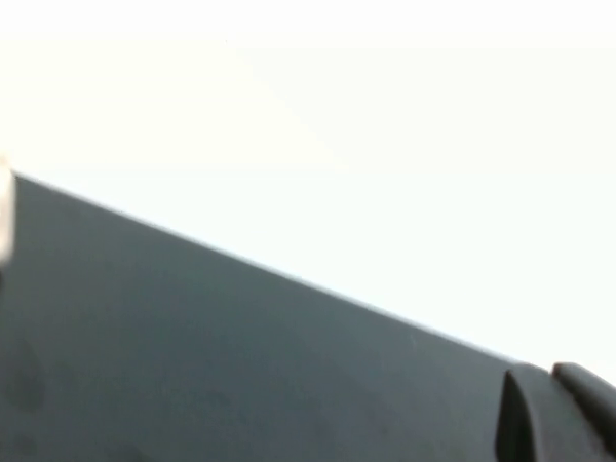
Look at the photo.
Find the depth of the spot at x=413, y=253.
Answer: 0.551 m.
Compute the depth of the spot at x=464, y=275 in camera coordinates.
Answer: 0.560 m.
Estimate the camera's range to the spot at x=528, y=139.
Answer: 0.502 m.
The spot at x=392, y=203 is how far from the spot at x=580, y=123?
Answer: 0.157 m.
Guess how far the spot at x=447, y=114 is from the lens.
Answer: 0.494 m.
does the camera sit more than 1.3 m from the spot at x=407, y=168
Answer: No.
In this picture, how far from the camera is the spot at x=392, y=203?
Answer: 0.530 m.
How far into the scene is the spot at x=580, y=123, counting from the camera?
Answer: 0.495 m.
